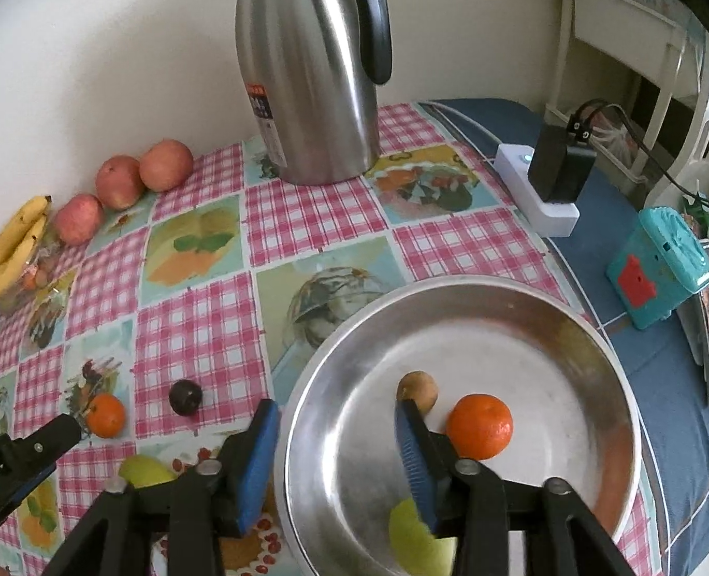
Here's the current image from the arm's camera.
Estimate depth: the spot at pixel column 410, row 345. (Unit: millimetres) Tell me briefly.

The camera is 209 millimetres from the spot at pixel column 410, row 345.

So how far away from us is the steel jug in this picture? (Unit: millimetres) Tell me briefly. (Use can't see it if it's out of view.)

226 millimetres from the camera.

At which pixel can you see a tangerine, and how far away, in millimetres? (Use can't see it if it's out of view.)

column 480, row 426, 151 millimetres

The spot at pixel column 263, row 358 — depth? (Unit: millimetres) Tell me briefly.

It's 219 millimetres away.

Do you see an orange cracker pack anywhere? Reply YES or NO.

NO.

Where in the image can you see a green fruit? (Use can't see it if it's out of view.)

column 414, row 545

